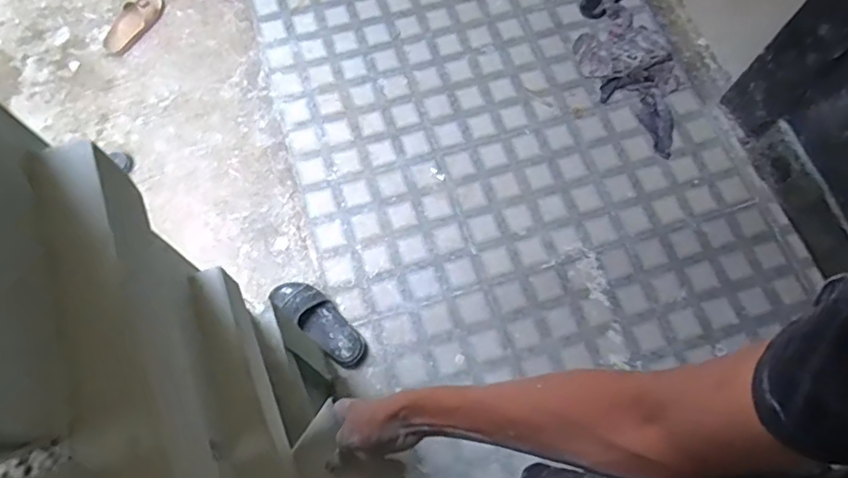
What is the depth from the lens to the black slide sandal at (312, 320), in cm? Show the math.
Edges: (277, 286), (362, 363)
Actual size parallel to the image plane ~ 28.7 cm
Size in pixels = sqrt((362 - 277)**2 + (363 - 286)**2) = 115 px
Focal length ~ 580 px
Distance from the camera = focal length * actual size / size in pixels = 580 * 28.7 / 115 = 144.7 cm
